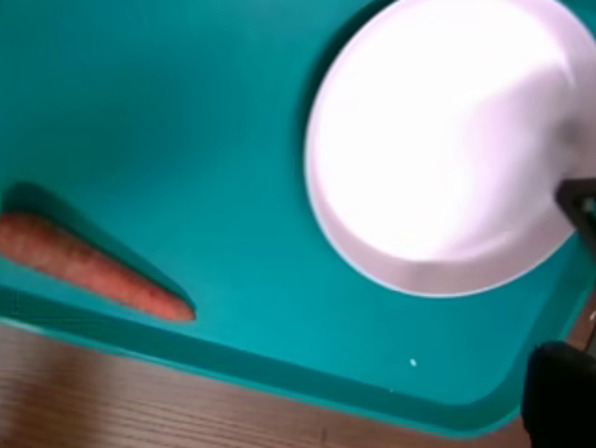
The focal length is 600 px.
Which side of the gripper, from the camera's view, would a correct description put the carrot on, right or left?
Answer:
left
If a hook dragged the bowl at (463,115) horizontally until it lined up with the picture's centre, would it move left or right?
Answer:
left
